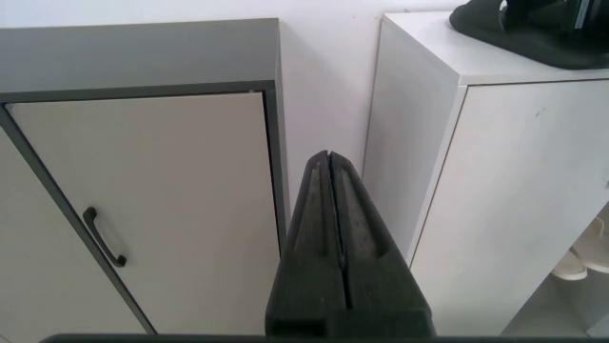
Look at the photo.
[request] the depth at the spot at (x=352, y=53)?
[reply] From the viewpoint of this photo, the spot at (x=352, y=53) is 0.568m away.
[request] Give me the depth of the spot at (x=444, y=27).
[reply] The depth at the spot at (x=444, y=27) is 0.452m.
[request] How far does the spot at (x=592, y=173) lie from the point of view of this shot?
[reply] From the viewpoint of this photo, the spot at (x=592, y=173) is 0.406m away.
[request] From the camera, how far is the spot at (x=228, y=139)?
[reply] In camera coordinates, the spot at (x=228, y=139) has a depth of 0.348m.
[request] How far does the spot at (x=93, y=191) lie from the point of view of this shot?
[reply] The depth at the spot at (x=93, y=191) is 0.376m.
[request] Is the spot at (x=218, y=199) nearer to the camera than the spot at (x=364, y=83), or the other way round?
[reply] Checking the spot at (x=364, y=83) against the spot at (x=218, y=199), the one with less depth is the spot at (x=218, y=199).
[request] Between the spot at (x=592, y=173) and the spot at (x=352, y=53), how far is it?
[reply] The Euclidean distance from the spot at (x=352, y=53) to the spot at (x=592, y=173) measures 0.399m.
